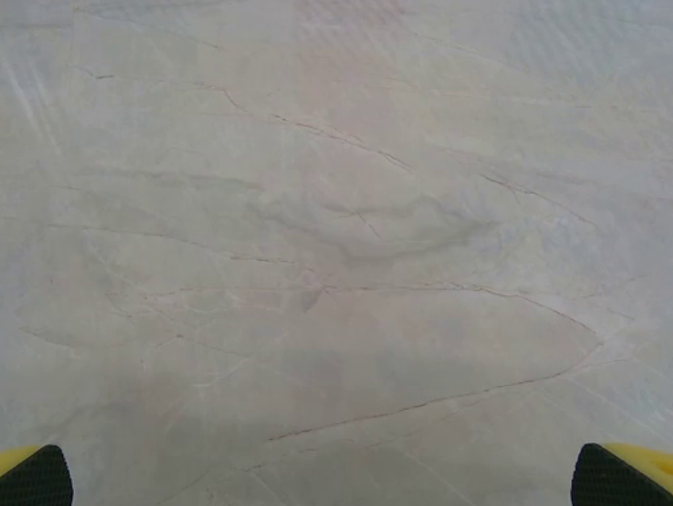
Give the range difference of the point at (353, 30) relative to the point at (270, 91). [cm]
5 cm

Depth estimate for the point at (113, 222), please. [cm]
20 cm

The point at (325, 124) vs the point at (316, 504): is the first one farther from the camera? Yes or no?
yes

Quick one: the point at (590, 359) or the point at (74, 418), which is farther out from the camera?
the point at (590, 359)

